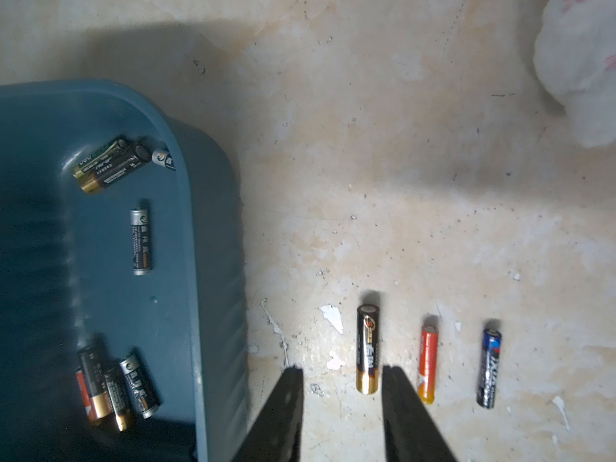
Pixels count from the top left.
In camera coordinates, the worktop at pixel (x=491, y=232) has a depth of 6.5 in.
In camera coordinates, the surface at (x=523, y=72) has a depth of 5.9 in.
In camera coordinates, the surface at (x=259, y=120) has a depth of 7.5 in.
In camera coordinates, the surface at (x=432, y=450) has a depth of 2.5 in.
